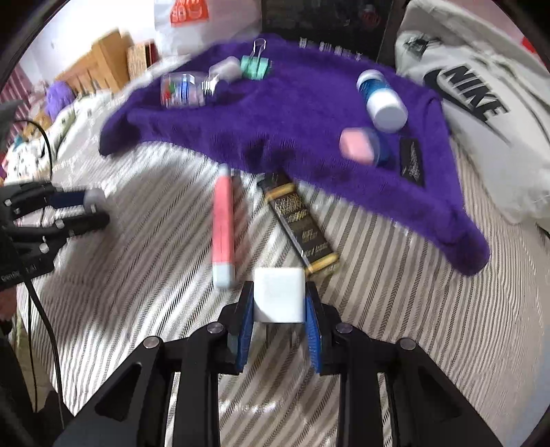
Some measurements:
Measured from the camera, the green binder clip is 21cm away.
